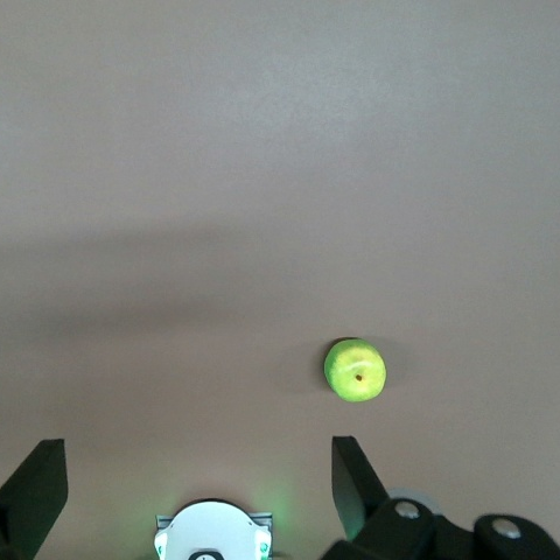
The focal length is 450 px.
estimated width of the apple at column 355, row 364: 8 centimeters
